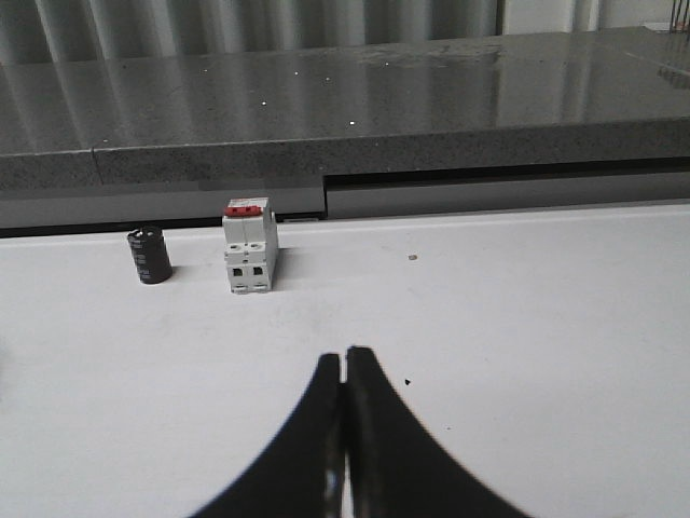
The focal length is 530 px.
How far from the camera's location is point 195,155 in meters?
0.54

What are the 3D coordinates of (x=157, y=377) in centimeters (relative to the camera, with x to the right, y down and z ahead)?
(-13.1, 9.3, 38.2)

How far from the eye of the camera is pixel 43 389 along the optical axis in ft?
1.25

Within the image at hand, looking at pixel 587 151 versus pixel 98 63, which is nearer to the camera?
pixel 587 151

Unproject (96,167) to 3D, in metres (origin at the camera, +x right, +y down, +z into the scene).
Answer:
(-0.251, -0.081, 0.548)

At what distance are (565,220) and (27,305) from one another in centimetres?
52.2

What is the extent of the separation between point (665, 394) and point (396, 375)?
0.557ft

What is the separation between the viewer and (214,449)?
32.3cm

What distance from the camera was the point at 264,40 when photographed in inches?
40.55

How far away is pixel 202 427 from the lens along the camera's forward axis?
0.34 metres

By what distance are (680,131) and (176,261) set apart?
511 mm

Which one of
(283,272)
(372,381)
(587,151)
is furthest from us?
(587,151)

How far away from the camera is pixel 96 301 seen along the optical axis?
474 millimetres

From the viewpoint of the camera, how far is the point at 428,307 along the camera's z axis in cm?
43.5

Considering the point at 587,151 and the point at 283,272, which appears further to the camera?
the point at 587,151

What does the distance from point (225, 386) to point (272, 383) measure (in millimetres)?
32

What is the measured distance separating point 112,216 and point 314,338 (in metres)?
0.32

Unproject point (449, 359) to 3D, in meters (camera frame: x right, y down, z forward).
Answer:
(0.076, 0.080, 0.378)

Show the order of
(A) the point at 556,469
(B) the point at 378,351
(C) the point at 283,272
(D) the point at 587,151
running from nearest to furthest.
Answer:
(A) the point at 556,469 → (B) the point at 378,351 → (C) the point at 283,272 → (D) the point at 587,151

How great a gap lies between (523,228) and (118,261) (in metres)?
0.41

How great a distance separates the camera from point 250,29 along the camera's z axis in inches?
40.04

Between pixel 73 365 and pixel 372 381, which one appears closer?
pixel 372 381

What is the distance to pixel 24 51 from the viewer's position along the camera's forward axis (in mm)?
1037
